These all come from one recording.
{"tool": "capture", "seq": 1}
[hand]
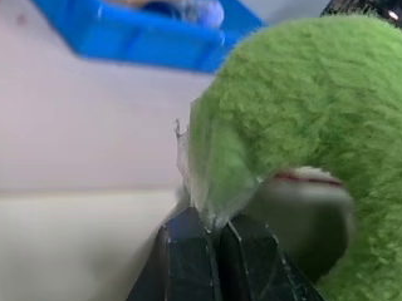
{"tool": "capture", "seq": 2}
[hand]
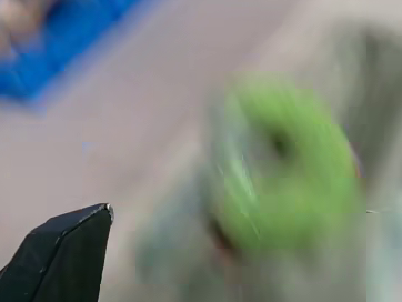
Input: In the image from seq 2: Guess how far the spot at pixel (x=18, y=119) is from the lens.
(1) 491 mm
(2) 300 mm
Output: 1
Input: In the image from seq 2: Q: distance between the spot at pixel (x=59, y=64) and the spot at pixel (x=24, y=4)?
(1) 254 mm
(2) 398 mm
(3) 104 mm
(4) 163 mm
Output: 4
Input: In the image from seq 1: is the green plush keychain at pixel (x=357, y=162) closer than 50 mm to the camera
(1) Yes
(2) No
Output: 2
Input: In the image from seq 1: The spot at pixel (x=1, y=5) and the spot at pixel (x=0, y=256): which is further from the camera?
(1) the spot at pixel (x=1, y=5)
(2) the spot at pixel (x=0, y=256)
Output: 1
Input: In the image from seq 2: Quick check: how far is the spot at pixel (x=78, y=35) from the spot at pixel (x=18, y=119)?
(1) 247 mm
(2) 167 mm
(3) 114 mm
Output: 3
